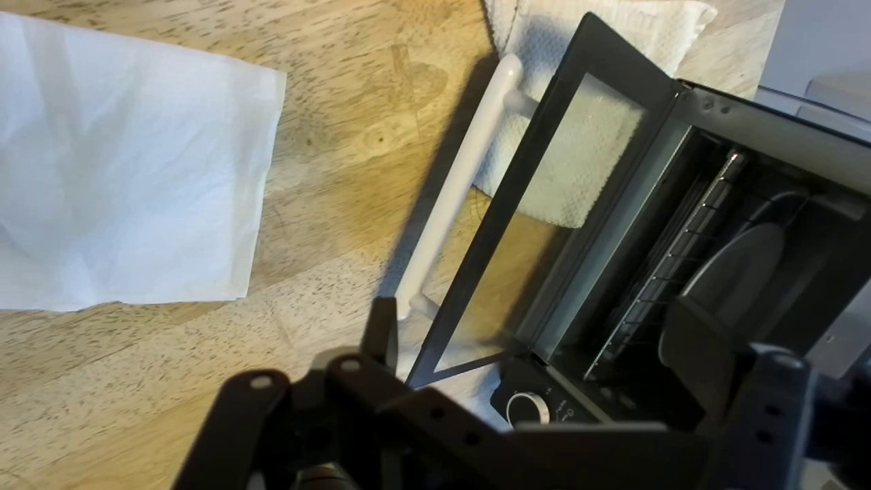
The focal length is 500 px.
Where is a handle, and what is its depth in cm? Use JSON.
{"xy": [503, 99], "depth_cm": 31.2}
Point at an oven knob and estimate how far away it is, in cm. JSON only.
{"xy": [527, 409], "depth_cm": 47.8}
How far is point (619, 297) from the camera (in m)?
0.479
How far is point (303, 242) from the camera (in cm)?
32.7
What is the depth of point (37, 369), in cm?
28.2
